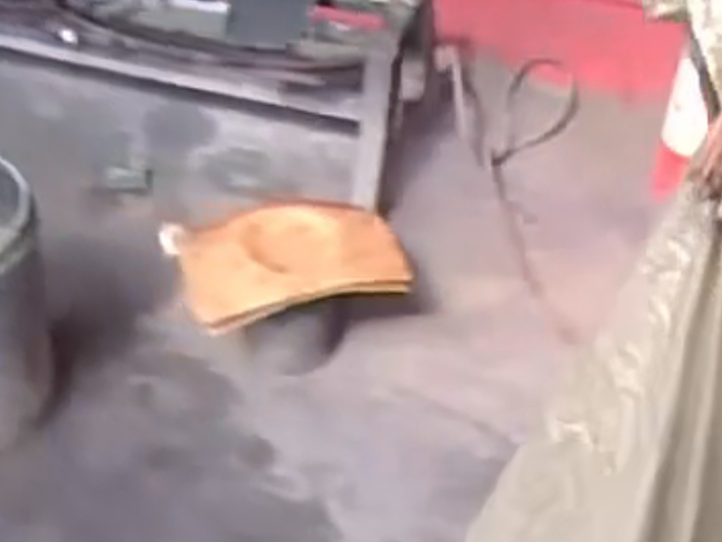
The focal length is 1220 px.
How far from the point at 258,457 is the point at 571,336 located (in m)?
0.553

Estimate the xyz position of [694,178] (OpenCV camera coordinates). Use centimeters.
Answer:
(16.8, -4.5, 63.0)

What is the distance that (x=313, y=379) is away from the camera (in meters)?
1.841

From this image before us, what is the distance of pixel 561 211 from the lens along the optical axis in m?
2.118

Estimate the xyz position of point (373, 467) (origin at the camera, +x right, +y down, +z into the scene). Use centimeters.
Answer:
(1.6, 28.2, 172.0)

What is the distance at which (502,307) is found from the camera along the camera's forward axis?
1.940 metres

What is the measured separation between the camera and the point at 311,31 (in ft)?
6.493

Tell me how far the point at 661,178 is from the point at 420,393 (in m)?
0.587

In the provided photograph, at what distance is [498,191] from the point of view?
2116 mm

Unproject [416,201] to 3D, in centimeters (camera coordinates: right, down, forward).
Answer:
(9.0, -11.3, 207.0)

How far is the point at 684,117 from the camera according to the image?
206.7cm

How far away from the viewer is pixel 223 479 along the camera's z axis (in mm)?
1674

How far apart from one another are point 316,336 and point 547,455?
1.055 m

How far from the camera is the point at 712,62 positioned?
660mm

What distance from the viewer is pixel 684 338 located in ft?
2.360
